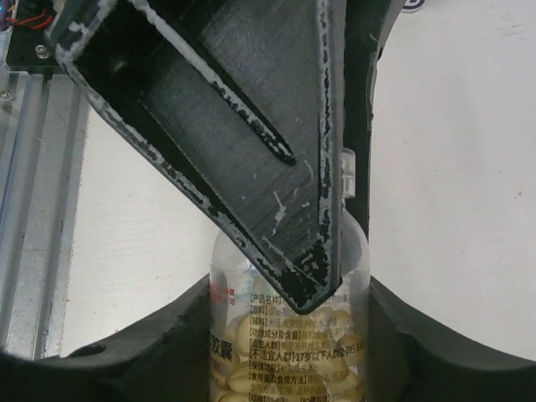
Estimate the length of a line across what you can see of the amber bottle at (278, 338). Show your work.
Real span ≈ 4.6 cm
Edges: (210, 338), (366, 340)
Apparent span = √((366 − 210)² + (340 − 338)²) = 156 px
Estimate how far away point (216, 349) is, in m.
0.11
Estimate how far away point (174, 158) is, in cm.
8.9
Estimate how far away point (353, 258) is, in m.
0.11
